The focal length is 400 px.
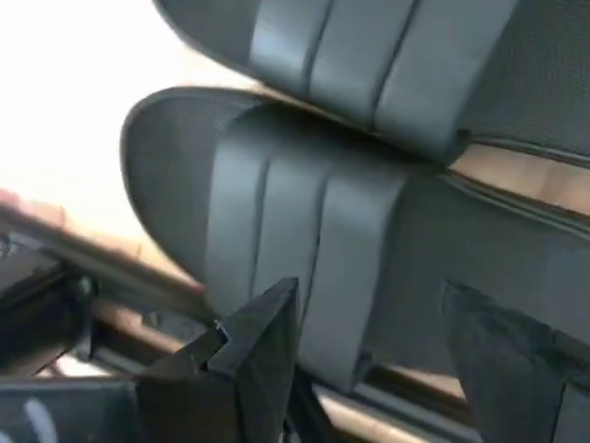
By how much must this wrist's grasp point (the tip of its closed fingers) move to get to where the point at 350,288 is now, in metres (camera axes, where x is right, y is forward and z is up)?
(0.002, 0.055, -0.008)

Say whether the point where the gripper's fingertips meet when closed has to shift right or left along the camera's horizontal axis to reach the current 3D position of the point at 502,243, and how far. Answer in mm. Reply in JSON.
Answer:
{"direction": "right", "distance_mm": 67}

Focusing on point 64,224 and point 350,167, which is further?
point 64,224

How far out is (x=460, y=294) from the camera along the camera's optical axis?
88 mm

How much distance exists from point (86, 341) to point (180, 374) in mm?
231

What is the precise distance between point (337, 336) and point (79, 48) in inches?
8.14

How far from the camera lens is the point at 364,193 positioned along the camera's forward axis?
14.8 cm

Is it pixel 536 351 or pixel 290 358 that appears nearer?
pixel 536 351

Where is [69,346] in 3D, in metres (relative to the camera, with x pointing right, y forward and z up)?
(-0.134, 0.250, -0.075)

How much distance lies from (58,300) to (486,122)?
23.6 cm

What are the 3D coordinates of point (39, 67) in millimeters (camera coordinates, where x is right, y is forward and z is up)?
(-145, 243, 88)

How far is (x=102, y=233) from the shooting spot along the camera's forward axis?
0.876 feet

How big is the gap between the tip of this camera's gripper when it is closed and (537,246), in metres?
0.096

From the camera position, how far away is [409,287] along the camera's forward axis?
180mm

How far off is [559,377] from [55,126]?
0.279 meters

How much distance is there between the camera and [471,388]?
0.082 metres

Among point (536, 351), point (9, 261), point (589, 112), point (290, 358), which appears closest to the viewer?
point (536, 351)

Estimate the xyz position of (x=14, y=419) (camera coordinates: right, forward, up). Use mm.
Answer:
(-25, 38, -18)

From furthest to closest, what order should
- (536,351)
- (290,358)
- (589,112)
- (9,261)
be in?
(9,261)
(589,112)
(290,358)
(536,351)

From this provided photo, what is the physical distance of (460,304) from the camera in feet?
0.282

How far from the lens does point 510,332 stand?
0.069m

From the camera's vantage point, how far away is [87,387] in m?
0.037

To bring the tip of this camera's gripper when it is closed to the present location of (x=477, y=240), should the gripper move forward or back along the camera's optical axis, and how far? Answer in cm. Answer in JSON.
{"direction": "forward", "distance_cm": 5.7}

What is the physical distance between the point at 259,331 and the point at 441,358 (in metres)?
0.150

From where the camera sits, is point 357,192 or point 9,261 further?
point 9,261

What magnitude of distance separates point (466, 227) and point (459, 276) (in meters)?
0.024

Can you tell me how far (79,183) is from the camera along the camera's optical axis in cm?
26.0
